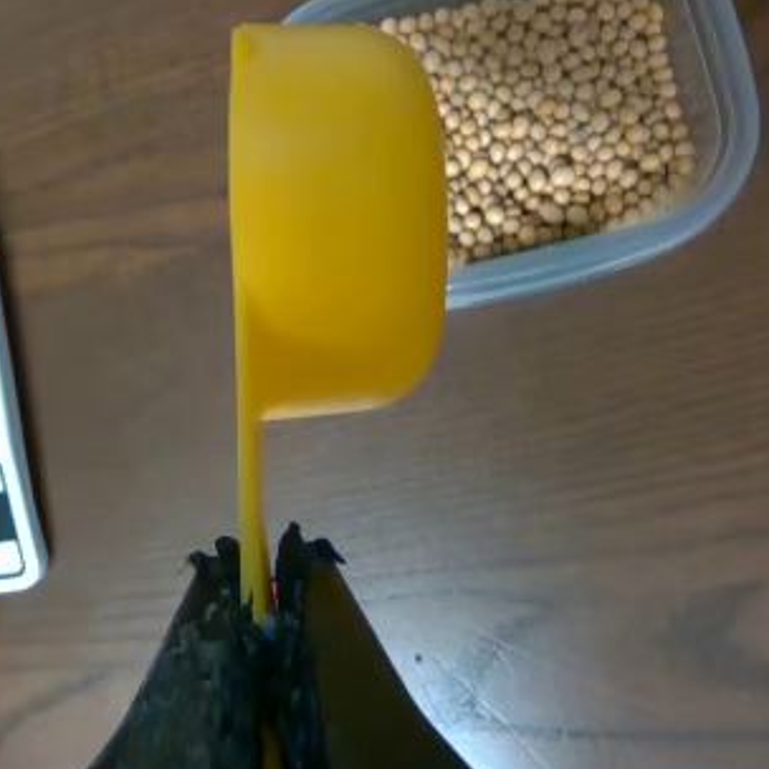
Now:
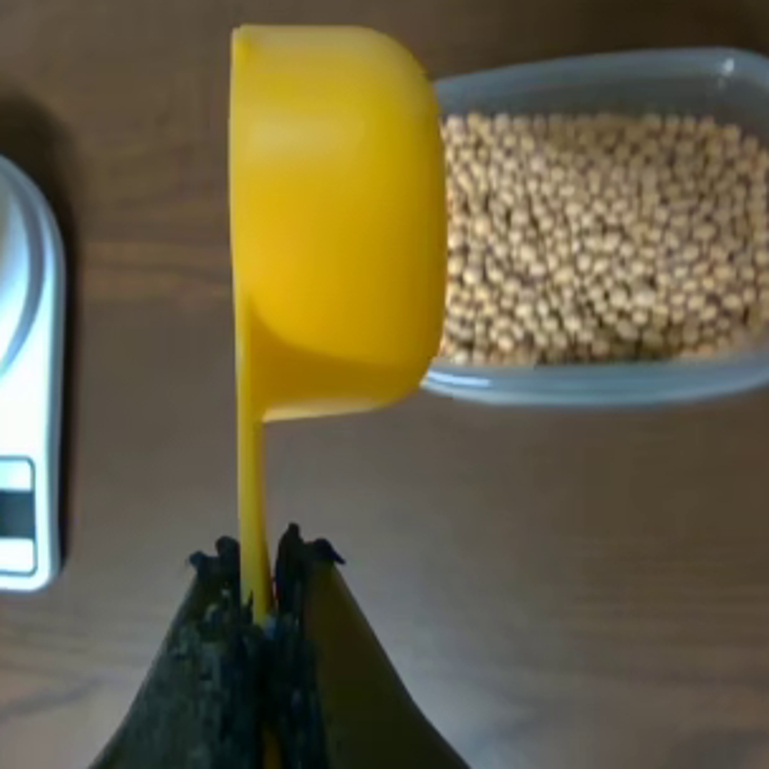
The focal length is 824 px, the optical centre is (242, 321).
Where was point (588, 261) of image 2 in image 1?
[501, 152]
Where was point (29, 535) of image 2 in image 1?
[11, 535]
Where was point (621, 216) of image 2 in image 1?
[526, 99]
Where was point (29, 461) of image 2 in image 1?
out of view
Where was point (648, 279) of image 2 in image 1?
[564, 157]
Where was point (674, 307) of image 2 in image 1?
[593, 180]
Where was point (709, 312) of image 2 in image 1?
[629, 178]
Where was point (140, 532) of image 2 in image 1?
[120, 511]
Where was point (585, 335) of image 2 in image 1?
[510, 225]
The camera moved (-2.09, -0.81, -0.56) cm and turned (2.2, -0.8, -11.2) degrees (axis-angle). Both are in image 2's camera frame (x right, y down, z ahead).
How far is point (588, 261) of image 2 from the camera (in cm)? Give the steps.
Same point in image 1: (501, 152)
Lens distortion: small
With the camera's turn undone = (501, 152) rotated by (-2.2, 0.8, 11.2) degrees = (537, 238)
Parallax in x = 537 - 588 = -51 px
Pixels from centre = 537 - 242 = 295 px
Depth = (focal length · move right - pixels from centre · move ahead) / parallax = (824 · (-2.09) - 295 · (-0.56)) / (-51) = (-1722.16 - (-165.2)) / (-51) = -1556.96 / (-51) = 30.5 cm
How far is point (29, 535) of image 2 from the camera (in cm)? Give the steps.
Same point in image 1: (11, 535)
Lens distortion: small
With the camera's turn undone = (11, 535) rotated by (-2.2, 0.8, 11.2) degrees = (-19, 520)
Parallax in x = -19 - 29 = -48 px
Pixels from centre = -19 - 242 = -261 px
Depth = (focal length · move right - pixels from centre · move ahead) / parallax = (824 · (-2.09) - (-261) · (-0.56)) / (-48) = (-1722.16 - 146.16) / (-48) = -1868.32 / (-48) = 38.9 cm
